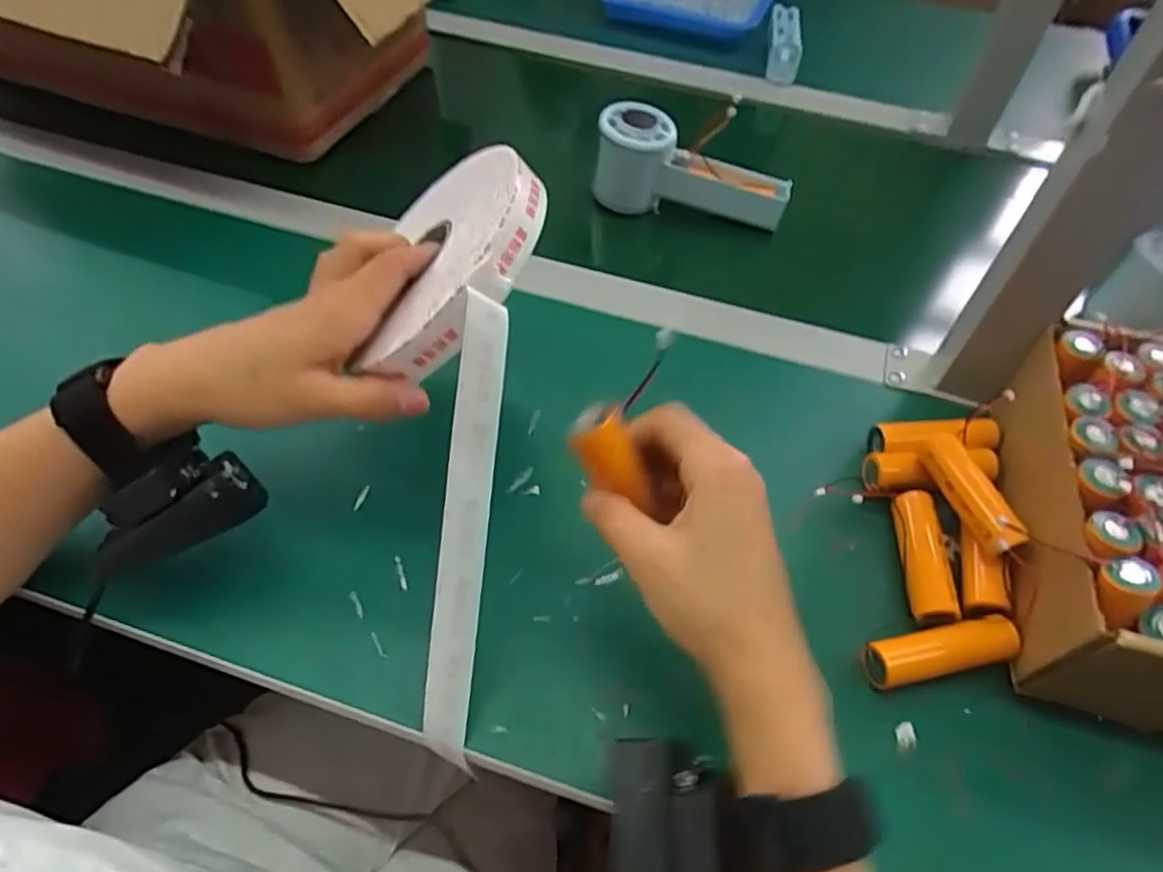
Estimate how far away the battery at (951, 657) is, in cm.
31.6
